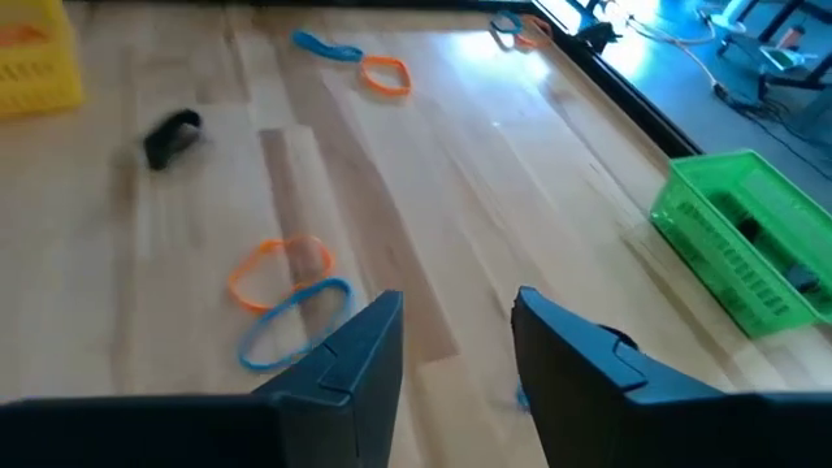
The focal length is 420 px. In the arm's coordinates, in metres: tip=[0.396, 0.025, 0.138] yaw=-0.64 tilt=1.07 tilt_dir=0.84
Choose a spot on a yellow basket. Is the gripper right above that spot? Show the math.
Yellow basket: at (39, 66)
Going straight down, the gripper lands at: (396, 448)
Offset right in the image ≈ -0.264 m
Offset up in the image ≈ 0.217 m
Image right, in the arm's axes = (cos(yaw), sin(yaw)) = (cos(-0.64), sin(-0.64)) = (0.802, -0.597)
Image up, in the arm's axes = (-sin(yaw), cos(yaw)) = (0.597, 0.802)
Move = offset right × image right + offset up × image up = -0.264 × (0.802, -0.597) + 0.217 × (0.597, 0.802) = (-0.082, 0.332) m
New position = tip + move = (0.396, 0.025) + (-0.082, 0.332) = (0.314, 0.357) m
Distance to move = √((-0.082)² + 0.332²) = 0.342 m
Lined up (within 0.02 m)? 0.342 ≥ 0.02, so no
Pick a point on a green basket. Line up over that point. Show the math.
Green basket: at (755, 216)
Going straight down, the gripper lands at: (396, 448)
Offset right in the image ≈ 0.317 m
Offset up in the image ≈ 0.202 m
Image right, in the arm's axes = (cos(yaw), sin(yaw)) = (cos(-0.64), sin(-0.64)) = (0.802, -0.597)
Image up, in the arm's axes = (-sin(yaw), cos(yaw)) = (0.597, 0.802)
Move = offset right × image right + offset up × image up = 0.317 × (0.802, -0.597) + 0.202 × (0.597, 0.802) = (0.375, -0.027) m
New position = tip + move = (0.396, 0.025) + (0.375, -0.027) = (0.771, -0.002) m
Distance to move = √(0.375² + (-0.027)²) = 0.376 m
Lined up to begin with (within 0.02 m)? 0.376 ≥ 0.02, so no
